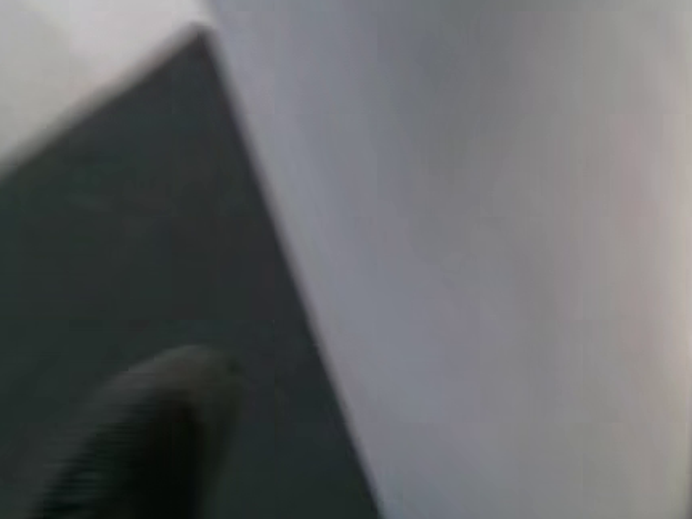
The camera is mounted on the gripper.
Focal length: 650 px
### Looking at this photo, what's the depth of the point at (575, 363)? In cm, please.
5.1 cm

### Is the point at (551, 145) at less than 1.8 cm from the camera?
No

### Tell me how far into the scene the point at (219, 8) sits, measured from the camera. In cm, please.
5.0 cm

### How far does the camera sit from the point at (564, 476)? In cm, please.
5.6 cm

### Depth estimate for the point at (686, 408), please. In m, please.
0.059 m

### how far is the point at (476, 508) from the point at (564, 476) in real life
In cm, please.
0.9 cm

